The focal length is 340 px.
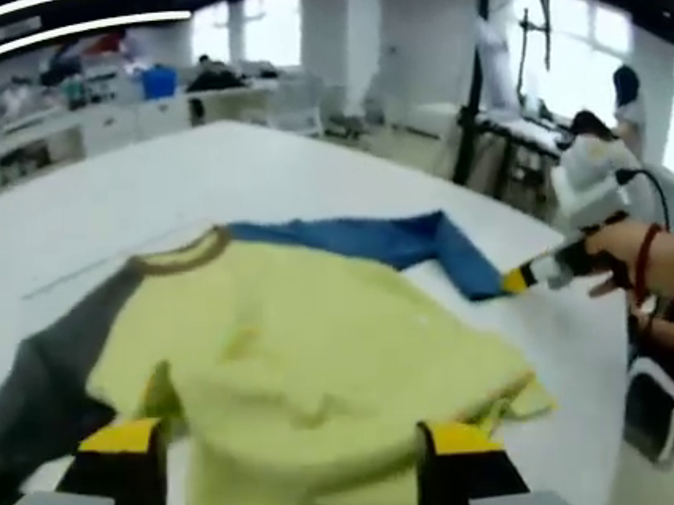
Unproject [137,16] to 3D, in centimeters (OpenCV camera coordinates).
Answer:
(-324.5, -432.6, 410.2)

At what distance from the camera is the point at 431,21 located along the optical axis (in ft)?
12.21

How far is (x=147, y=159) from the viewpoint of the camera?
69.6cm

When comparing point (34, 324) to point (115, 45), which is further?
point (115, 45)

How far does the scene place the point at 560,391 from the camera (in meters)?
0.24

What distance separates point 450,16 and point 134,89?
12.866ft

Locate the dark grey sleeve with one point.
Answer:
[45,396]

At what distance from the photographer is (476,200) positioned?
606 millimetres

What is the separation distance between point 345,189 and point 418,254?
215 mm

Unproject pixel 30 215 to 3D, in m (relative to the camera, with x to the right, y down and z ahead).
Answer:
(-0.574, -0.090, 0.445)

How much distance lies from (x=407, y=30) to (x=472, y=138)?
4.31m

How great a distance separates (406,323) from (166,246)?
29.3 centimetres

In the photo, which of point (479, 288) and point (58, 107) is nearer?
point (479, 288)

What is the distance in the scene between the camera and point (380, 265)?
0.36 m

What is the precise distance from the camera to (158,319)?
268 millimetres

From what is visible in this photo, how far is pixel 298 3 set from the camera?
416.6 centimetres

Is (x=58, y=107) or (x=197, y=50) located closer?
(x=58, y=107)

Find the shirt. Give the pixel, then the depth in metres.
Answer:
[323, 361], 0.256 metres

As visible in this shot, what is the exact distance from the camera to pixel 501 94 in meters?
0.72
